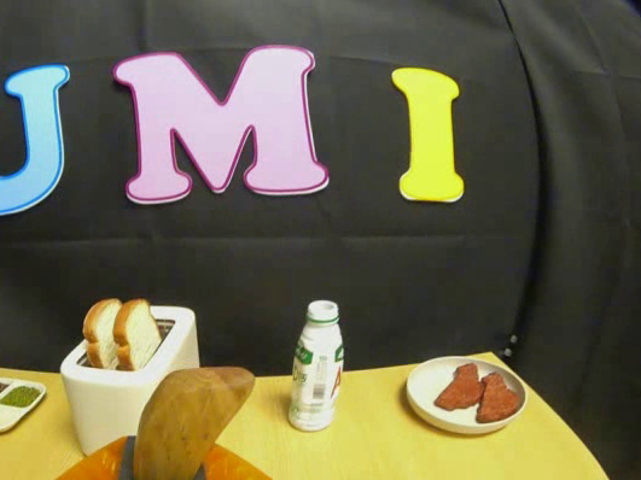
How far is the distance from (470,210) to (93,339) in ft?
2.456

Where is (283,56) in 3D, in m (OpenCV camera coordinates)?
(-0.035, -0.379, 0.641)

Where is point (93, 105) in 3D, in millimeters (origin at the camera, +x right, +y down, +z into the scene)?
(-368, -281, 552)

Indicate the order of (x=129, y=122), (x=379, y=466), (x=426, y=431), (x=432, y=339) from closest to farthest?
(x=379, y=466)
(x=426, y=431)
(x=129, y=122)
(x=432, y=339)

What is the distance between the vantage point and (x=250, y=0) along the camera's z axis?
2.005 feet

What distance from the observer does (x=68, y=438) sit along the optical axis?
36.9 centimetres

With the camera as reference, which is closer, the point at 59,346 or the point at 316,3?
the point at 59,346

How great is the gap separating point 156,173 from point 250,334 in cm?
37.5

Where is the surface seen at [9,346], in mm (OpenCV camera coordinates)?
(-597, 245, 549)

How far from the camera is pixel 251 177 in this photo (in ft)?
2.140

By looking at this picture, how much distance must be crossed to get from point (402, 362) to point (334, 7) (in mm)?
827

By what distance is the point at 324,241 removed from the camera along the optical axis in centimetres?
70.4

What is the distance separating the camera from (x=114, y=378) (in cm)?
32.5

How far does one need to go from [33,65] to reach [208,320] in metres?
0.646

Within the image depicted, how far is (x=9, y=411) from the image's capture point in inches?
14.51

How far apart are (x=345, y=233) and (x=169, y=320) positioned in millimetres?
367

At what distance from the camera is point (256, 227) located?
0.667 metres

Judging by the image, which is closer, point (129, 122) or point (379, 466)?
point (379, 466)

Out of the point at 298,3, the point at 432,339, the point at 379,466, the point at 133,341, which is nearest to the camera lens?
the point at 133,341

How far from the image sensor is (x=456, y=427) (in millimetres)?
451

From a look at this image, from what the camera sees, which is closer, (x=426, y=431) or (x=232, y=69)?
(x=426, y=431)

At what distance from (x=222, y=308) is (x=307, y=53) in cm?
56.0

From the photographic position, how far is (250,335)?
69.4 cm
